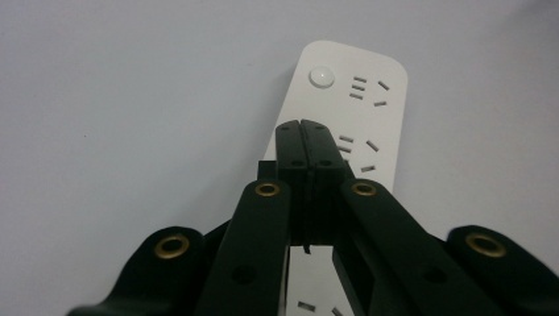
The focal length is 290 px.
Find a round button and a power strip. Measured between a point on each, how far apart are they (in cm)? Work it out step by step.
Round button: pixel (321, 77), depth ≈ 17.0 cm
Power strip: pixel (368, 112), depth ≈ 16.4 cm
Gap across the image ≈ 3.4 cm
Depth gap = 17.0 − 16.4 = 0.6 cm
Total distance = √(gap across the image² + depth gap²) = √(3.4² + 0.6²) = 3.5 cm
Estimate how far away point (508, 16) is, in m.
0.246
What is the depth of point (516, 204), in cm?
17.7
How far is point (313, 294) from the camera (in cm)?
12.6
